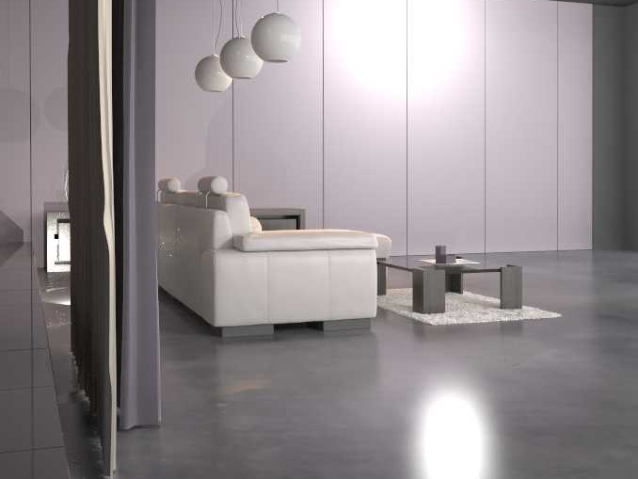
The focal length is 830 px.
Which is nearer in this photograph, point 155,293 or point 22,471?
point 22,471

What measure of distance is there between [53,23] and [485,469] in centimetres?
693

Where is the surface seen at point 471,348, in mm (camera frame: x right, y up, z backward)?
(750, -533, -4126)

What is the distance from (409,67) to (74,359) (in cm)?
631

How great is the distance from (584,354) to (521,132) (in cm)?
621

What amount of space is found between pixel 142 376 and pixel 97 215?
23.2 inches

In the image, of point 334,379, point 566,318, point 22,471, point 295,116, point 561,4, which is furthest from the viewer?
point 561,4

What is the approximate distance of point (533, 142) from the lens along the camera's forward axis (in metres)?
9.87

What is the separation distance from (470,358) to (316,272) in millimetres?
1029

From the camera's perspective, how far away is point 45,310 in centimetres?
540

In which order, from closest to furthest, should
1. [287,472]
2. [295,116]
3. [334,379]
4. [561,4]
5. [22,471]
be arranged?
[22,471]
[287,472]
[334,379]
[295,116]
[561,4]

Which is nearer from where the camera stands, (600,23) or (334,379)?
(334,379)

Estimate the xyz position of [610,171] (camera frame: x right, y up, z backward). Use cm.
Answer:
(360, 84, -1029)

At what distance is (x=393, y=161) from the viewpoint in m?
9.28

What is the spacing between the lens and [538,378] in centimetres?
349

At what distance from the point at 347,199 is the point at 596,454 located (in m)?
6.70

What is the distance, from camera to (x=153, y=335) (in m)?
2.77

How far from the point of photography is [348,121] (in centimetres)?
907

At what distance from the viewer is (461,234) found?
379 inches

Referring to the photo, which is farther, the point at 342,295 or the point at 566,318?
the point at 566,318

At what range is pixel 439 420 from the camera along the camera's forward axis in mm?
2890

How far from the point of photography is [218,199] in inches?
188

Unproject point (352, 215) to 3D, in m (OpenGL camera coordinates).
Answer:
(0.37, 0.27, -9.15)
